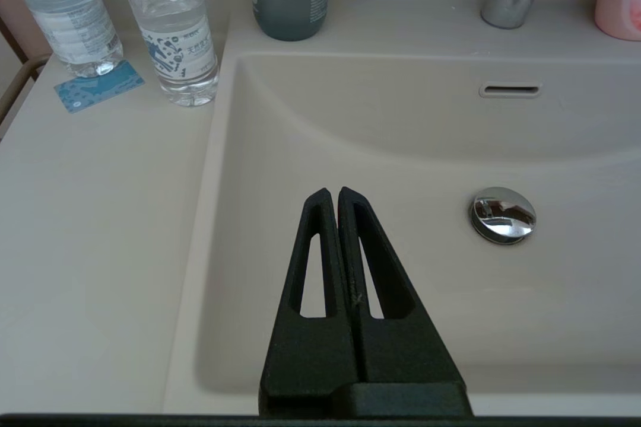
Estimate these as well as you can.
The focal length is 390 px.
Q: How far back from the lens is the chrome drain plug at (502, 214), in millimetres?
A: 418 millimetres
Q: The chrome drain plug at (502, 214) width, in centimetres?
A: 7.0 centimetres
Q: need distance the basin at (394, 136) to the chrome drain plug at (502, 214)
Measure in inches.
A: 5.8 inches
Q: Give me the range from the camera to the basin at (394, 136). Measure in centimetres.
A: 44.9 centimetres
